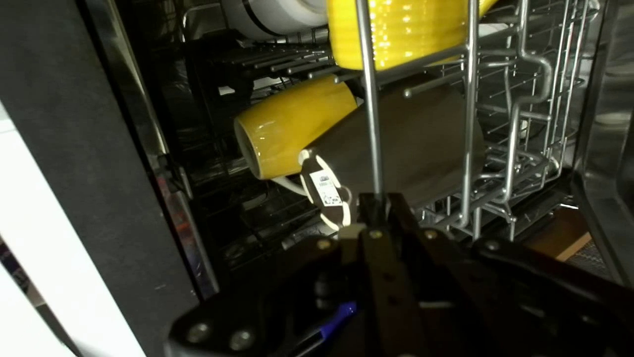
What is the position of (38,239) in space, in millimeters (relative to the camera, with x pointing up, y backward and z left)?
(-34, -201, 154)

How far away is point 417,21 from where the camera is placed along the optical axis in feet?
0.664

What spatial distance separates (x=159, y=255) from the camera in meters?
0.195

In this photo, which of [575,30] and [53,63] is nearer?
[53,63]

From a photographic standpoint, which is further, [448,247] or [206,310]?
[448,247]

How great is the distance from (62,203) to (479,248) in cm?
17.4

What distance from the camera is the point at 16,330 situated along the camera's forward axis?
0.701 ft

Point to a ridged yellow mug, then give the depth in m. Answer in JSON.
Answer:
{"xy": [396, 29], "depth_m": 0.208}

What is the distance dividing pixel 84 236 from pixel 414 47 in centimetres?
19.9

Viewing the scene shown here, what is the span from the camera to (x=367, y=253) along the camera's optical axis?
0.374 feet

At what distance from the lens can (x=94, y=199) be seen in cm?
16.9

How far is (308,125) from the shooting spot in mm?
308

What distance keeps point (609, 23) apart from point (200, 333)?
0.621 m

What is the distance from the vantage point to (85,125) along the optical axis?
15.8 cm

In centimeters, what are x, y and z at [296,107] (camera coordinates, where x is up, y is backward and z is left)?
(6.1, -31.1, 1.8)

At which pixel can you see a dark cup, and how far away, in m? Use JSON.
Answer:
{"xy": [416, 144], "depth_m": 0.238}

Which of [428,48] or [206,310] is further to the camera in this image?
[428,48]

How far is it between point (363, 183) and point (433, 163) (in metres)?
0.048

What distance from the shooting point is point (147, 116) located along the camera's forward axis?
22.1 centimetres
